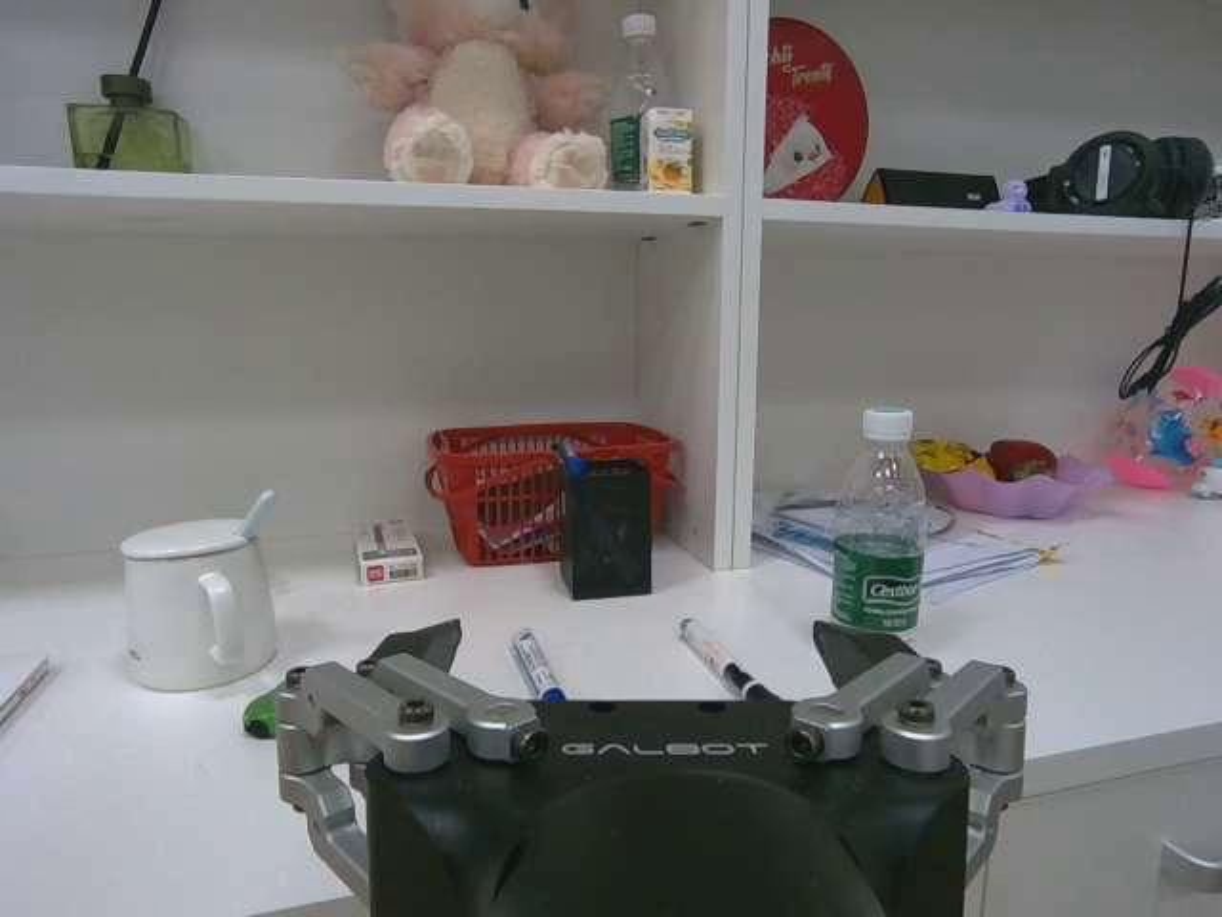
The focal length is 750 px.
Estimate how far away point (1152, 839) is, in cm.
44.8
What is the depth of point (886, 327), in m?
0.985
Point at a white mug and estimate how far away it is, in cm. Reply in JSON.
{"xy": [201, 619], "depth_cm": 47.6}
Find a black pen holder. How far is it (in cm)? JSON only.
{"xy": [608, 533], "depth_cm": 63.6}
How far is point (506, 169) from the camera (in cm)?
69.1
